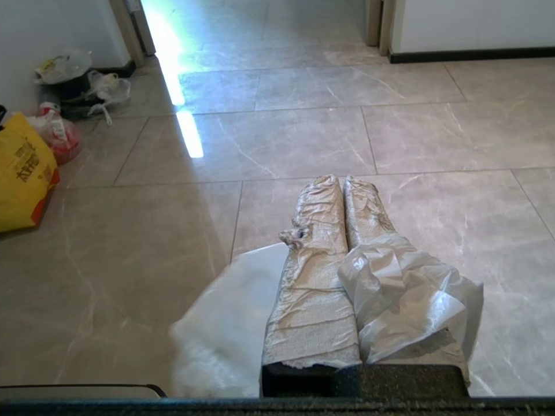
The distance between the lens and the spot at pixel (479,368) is 27.2in.
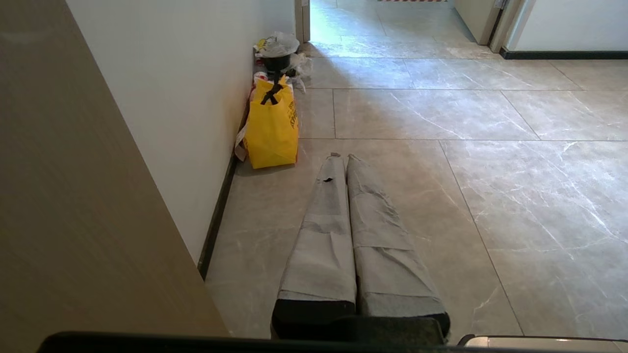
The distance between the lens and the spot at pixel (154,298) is 10.7in.
